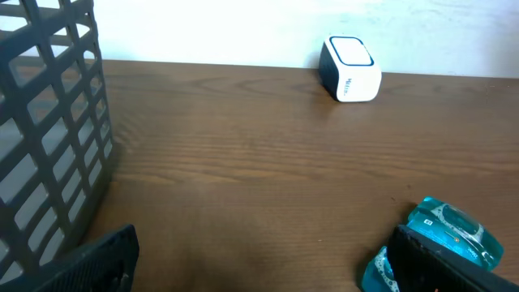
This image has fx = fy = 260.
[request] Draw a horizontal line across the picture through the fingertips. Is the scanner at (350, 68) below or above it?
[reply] Above
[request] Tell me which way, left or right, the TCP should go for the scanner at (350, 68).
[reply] Right
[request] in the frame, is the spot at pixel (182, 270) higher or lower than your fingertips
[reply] Lower
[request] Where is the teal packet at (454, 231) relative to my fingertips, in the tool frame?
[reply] Right 14.8 cm, down 7.4 cm, forward 8.0 cm
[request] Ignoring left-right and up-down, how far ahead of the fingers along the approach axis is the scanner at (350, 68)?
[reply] ~39.7 cm
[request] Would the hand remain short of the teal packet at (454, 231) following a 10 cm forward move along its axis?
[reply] No
